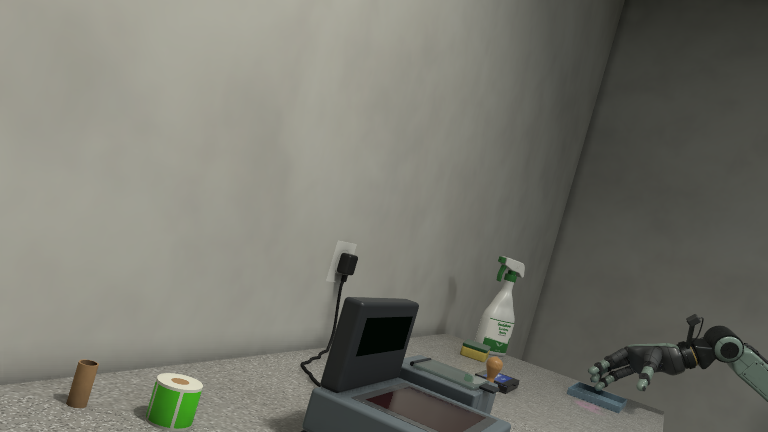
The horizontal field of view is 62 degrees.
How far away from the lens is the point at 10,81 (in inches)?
22.71

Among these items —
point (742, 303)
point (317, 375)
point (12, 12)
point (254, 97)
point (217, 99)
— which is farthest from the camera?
point (742, 303)

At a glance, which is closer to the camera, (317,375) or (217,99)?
(217,99)

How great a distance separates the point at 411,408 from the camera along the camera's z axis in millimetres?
722

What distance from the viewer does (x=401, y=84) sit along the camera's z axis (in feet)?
4.113

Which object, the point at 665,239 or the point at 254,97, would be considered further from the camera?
the point at 665,239

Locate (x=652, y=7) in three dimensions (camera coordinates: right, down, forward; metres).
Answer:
(1.286, -0.999, 3.051)

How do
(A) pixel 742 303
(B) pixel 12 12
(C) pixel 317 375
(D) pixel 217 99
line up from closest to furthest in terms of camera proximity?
(B) pixel 12 12 < (D) pixel 217 99 < (C) pixel 317 375 < (A) pixel 742 303

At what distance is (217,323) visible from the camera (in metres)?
0.931

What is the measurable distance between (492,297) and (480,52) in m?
1.012

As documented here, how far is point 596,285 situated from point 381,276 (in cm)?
189.1

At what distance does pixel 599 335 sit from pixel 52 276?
8.866ft

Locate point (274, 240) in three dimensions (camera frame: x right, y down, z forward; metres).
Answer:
(-0.173, 0.039, 1.005)

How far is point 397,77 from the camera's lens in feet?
4.040

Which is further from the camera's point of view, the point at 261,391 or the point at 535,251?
the point at 535,251

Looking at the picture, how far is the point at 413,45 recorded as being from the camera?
125.7 centimetres

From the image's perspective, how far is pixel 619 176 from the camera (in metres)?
3.012

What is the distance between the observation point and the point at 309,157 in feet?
3.391

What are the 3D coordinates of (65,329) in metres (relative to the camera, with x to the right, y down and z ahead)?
(-0.349, 0.124, 0.698)

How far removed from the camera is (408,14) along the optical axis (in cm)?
120.7

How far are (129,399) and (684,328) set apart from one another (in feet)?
8.776

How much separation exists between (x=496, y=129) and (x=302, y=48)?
3.319 feet

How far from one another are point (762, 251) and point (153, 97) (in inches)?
109.07
